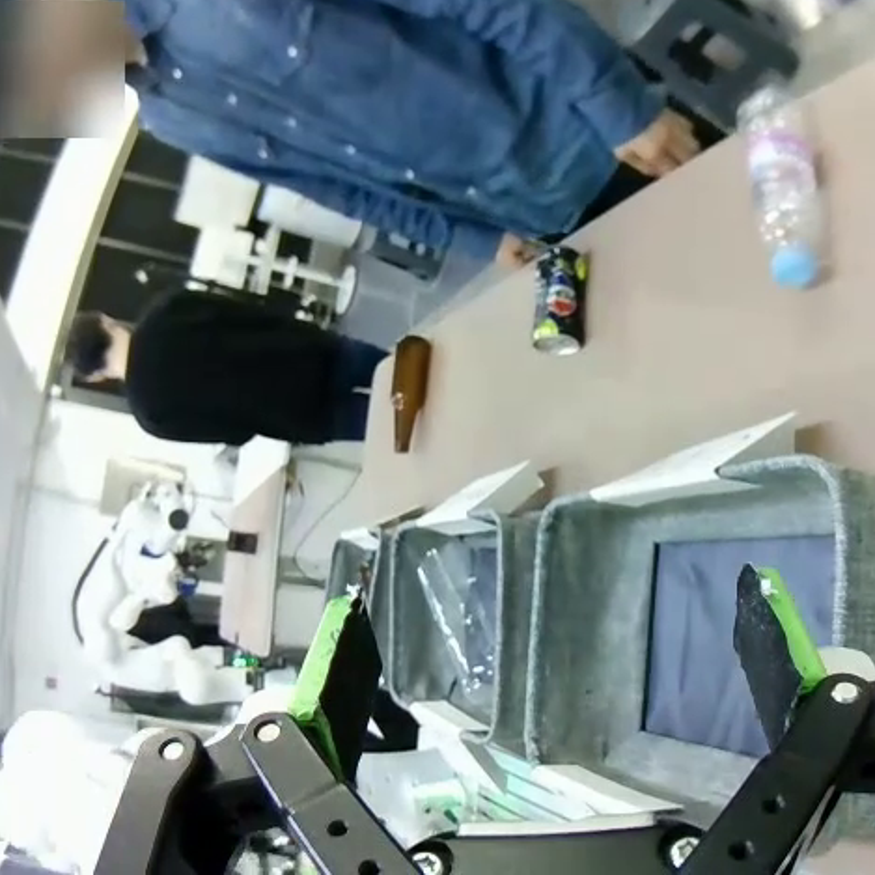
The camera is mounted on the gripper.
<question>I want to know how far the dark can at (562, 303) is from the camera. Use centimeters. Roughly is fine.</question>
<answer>71</answer>
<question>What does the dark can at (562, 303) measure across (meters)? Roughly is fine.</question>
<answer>0.06</answer>
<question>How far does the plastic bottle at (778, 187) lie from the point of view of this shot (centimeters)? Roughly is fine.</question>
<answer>46</answer>
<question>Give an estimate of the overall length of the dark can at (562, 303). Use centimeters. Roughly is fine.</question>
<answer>12</answer>
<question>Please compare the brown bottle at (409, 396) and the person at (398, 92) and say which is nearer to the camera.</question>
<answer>person</answer>
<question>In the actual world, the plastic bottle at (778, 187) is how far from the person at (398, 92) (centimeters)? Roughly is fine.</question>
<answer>41</answer>
